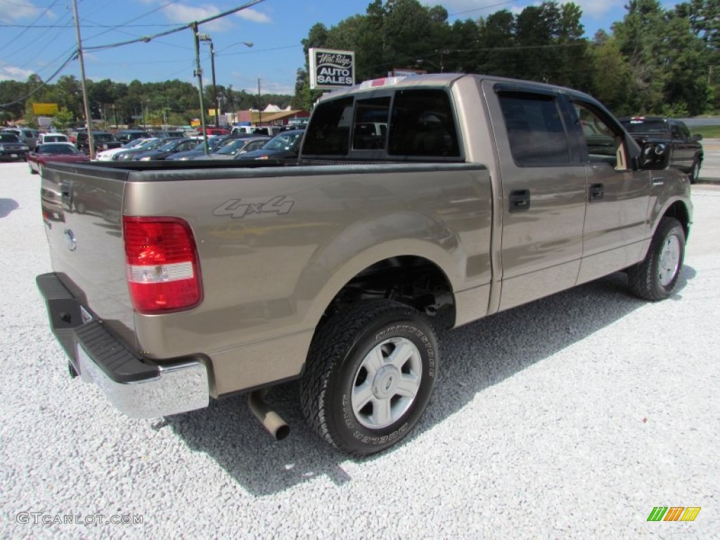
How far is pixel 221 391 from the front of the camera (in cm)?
205

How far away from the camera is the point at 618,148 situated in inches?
160

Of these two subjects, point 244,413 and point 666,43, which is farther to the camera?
point 666,43

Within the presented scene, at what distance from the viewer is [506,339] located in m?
4.09

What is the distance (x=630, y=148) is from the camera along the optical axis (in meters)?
4.05

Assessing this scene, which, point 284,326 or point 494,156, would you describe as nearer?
point 284,326

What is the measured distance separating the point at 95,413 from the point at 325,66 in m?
22.8

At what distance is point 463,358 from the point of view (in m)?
3.77

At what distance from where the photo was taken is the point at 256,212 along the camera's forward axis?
76.8 inches

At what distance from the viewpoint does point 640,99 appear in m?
72.2

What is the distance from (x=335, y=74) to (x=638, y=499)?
24052mm

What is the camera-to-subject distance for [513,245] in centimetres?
308

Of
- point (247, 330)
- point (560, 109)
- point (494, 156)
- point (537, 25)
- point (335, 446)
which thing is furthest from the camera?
point (537, 25)

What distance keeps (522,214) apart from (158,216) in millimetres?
2164

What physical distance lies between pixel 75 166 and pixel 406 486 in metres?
2.25

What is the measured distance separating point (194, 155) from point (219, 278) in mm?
17994

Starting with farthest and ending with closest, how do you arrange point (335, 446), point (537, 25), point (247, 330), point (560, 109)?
point (537, 25) → point (560, 109) → point (335, 446) → point (247, 330)

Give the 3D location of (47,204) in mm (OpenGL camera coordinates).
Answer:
(-1805, 376, -2877)

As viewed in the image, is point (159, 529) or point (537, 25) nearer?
point (159, 529)

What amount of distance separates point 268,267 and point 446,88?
1.78 m

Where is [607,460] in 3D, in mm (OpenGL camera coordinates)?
(1287, -987, -2586)

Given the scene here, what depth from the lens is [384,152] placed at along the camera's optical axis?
12.1 ft

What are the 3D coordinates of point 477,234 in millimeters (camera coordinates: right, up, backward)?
(672, 203, -2842)
